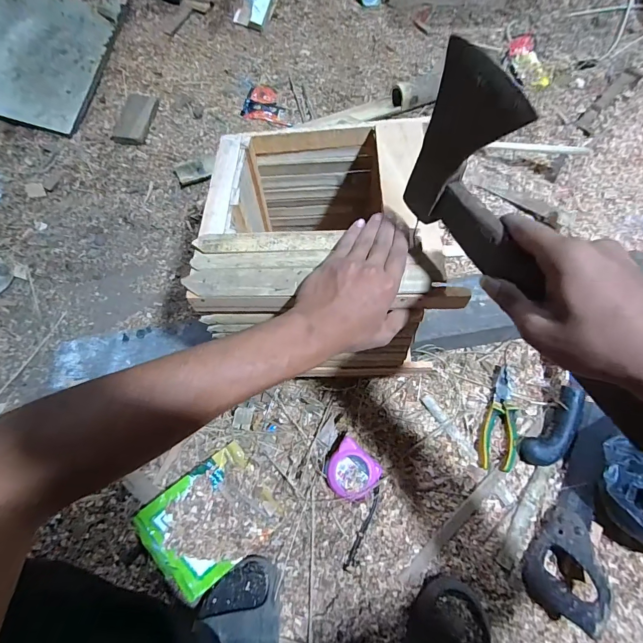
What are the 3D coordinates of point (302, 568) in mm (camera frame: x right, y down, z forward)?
(-28, 371, 556)

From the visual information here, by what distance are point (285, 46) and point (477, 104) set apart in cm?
104.7

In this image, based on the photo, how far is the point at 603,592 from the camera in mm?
478

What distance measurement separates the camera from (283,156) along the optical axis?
0.54 meters

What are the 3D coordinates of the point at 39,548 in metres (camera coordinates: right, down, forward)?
(-0.417, 0.337, 0.546)

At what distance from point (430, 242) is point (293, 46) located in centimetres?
99.7

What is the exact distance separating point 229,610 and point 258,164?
2.045ft

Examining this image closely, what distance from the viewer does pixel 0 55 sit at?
892 millimetres

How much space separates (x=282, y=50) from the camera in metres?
1.05

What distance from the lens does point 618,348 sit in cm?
20.3

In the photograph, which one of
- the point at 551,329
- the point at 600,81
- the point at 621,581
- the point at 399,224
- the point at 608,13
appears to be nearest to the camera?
the point at 551,329

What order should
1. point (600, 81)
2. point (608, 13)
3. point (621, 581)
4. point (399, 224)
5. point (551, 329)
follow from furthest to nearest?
point (608, 13) → point (600, 81) → point (621, 581) → point (399, 224) → point (551, 329)

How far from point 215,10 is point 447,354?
3.775 ft

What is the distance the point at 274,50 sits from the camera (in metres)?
1.05

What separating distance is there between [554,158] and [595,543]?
0.80m

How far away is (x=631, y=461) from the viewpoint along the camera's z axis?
1.664 feet

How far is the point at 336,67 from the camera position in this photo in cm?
103.5

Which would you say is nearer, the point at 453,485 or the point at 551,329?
the point at 551,329

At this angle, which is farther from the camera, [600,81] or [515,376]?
[600,81]

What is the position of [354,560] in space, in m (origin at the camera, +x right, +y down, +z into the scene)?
(0.048, 0.346, 0.534)

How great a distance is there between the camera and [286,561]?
54.6 centimetres

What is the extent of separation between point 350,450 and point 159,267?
0.53 m
